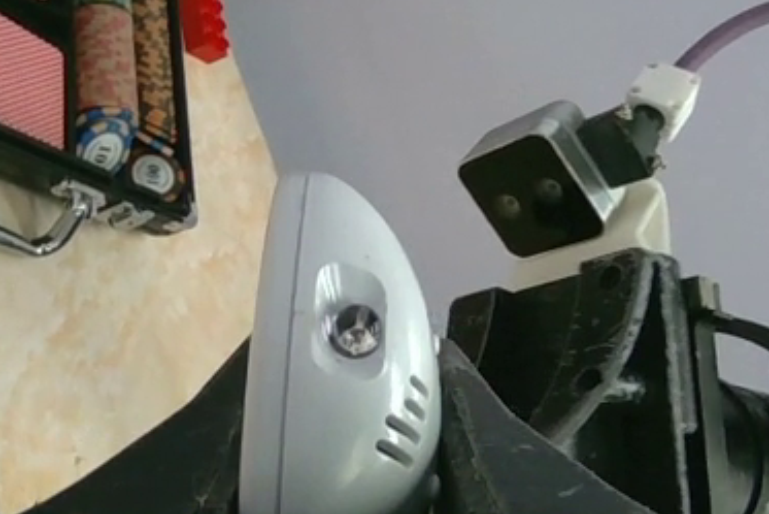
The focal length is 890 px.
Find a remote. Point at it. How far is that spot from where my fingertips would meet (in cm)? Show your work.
Where the fingertips would meet: at (350, 360), depth ≈ 14.9 cm
Remote: at (339, 275), depth ≈ 9.8 cm
Ahead = object depth - fingertip depth = 9.8 - 14.9 = -5.1 cm
Right of the fingertips ≈ -0.1 cm
Down from the fingertips ≈ -1.6 cm
Straight-line distance = √(ahead² + right² + down²) = √((-5.1)² + (-0.1)² + (-1.6)²) = 5.3 cm
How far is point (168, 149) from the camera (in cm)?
55.8
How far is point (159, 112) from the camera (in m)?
0.557
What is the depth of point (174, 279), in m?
0.595
